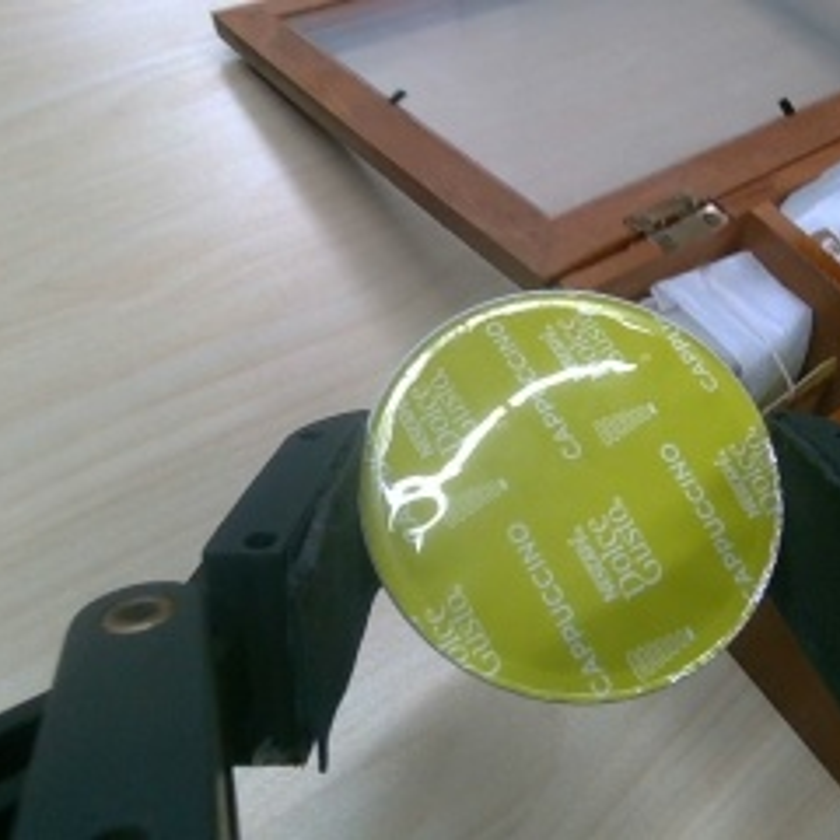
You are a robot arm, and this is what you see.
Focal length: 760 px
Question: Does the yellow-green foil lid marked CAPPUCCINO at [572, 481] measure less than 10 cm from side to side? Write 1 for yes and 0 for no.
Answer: 1

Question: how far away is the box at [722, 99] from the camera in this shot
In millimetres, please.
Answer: roughly 311 mm

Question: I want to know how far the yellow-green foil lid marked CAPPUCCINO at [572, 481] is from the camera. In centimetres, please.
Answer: roughly 8.7 cm

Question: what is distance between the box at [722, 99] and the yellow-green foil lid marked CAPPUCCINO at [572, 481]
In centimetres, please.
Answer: roughly 27.7 cm

